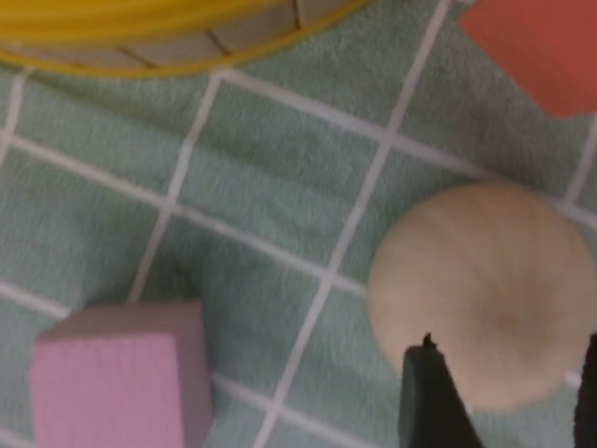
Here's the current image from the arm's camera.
Could you figure out which of the point at (438, 356) and the point at (51, 431) is farther away?
1) the point at (51, 431)
2) the point at (438, 356)
1)
How much is the distance from the point at (353, 218) to the point at (20, 111)?
1) 16.5 centimetres
2) 9.9 centimetres
2)
How far is the point at (59, 267) from the point at (438, 356)?
1) 11.7 centimetres
2) 6.3 centimetres
1)
The point at (66, 151) and the point at (563, 285): which one is nearer to the camera?
1) the point at (563, 285)
2) the point at (66, 151)
1)
Distance of the point at (59, 267) from the lens?
1) 17.8 centimetres
2) 8.7 centimetres
1)
How far is the point at (353, 218) from me, looking through this camera?
1) 16.5 centimetres
2) 8.8 centimetres
3) 57.7 centimetres
4) 30.8 centimetres
1)
